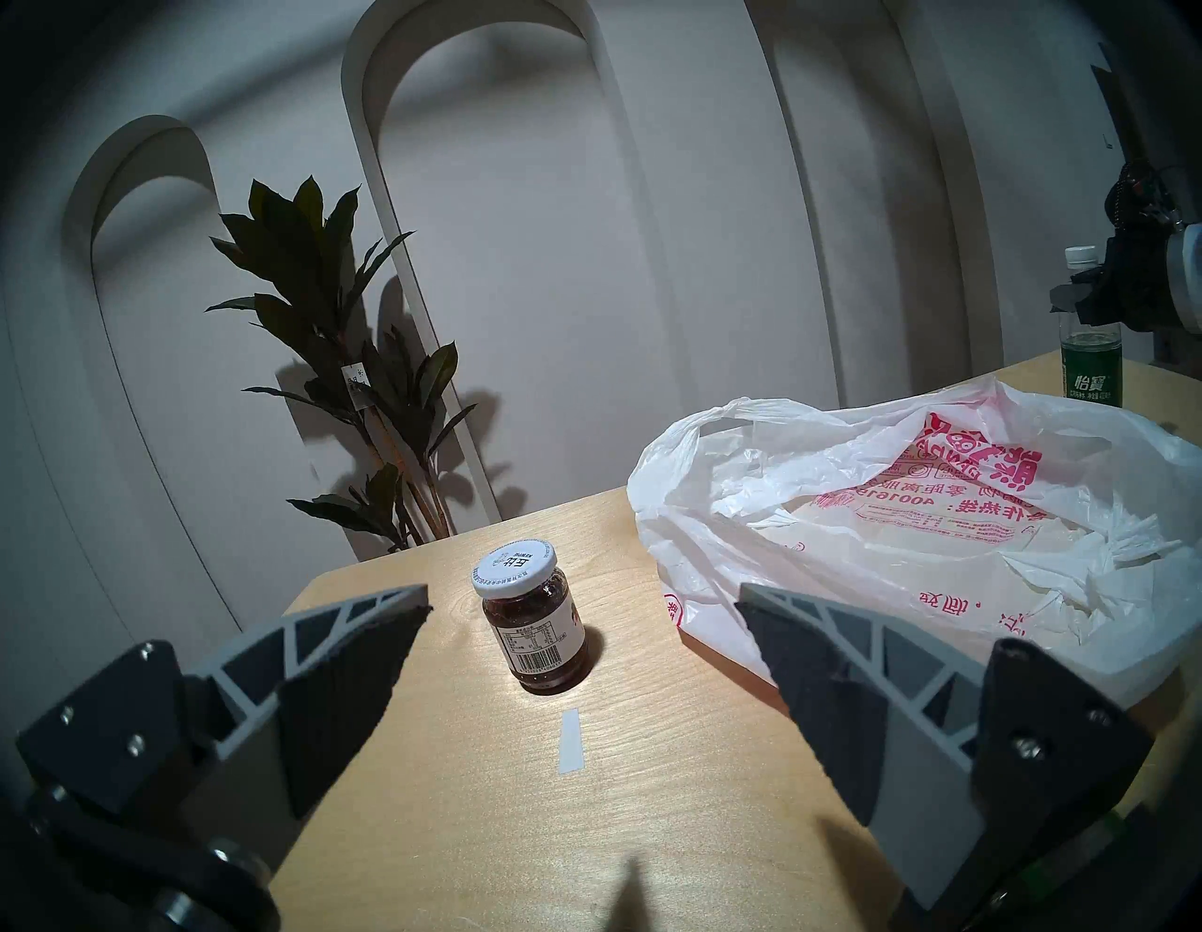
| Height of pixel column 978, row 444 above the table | 26 millimeters |
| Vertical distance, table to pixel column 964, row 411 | 53 millimeters |
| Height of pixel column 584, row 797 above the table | 0 millimeters |
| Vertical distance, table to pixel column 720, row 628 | 24 millimeters |
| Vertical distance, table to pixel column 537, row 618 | 60 millimeters |
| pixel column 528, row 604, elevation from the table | 70 millimeters |
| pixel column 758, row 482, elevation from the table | 27 millimeters |
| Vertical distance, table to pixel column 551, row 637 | 44 millimeters |
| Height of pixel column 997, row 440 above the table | 30 millimeters |
